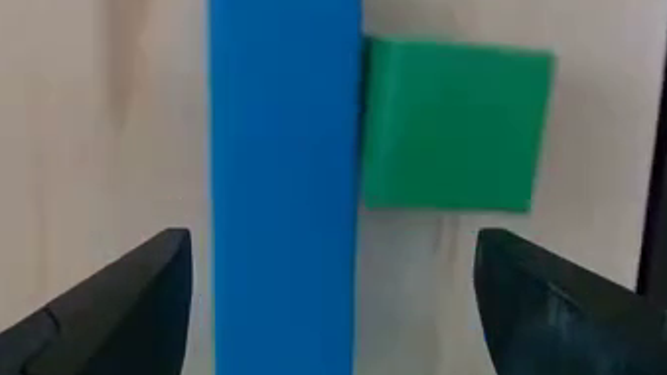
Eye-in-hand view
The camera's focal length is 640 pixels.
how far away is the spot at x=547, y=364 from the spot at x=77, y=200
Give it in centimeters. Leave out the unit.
10.3
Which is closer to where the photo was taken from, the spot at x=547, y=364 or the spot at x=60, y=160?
spot at x=547, y=364
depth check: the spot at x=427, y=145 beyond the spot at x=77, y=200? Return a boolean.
False
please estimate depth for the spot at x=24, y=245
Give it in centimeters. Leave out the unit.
14.1
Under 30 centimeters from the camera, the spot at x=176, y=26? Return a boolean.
True
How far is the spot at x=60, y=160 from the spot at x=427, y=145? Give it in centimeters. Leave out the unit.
8.0
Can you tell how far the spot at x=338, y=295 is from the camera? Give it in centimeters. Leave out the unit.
13.5
